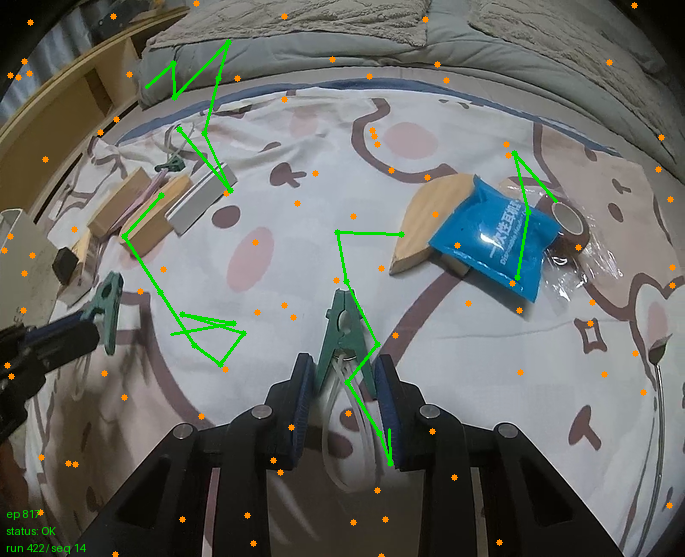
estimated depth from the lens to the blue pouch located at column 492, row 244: 12.3 cm
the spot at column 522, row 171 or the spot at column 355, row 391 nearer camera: the spot at column 355, row 391
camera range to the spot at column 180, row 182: 18.3 cm
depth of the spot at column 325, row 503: 9.3 cm
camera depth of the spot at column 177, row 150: 23.6 cm
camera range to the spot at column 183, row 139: 24.1 cm
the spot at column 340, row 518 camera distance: 8.9 cm
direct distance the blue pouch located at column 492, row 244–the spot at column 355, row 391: 10.3 cm
